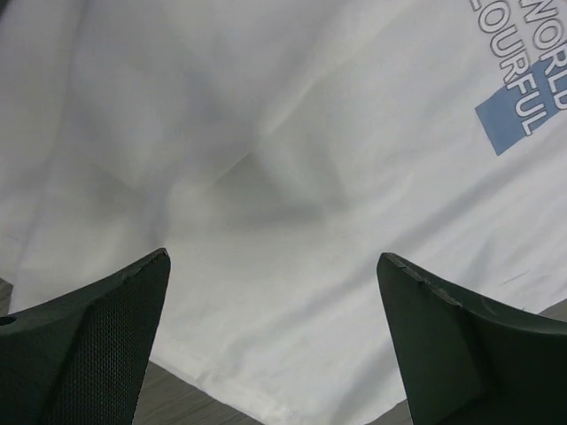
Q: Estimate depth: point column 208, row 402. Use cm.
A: about 23.9 centimeters
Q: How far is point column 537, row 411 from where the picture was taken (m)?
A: about 0.064 meters
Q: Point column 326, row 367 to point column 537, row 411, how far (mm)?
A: about 187 millimeters
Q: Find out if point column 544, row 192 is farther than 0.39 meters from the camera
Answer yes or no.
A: no
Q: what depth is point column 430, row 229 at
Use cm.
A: about 19.2 centimeters
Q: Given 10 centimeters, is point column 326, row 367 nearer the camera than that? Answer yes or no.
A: no
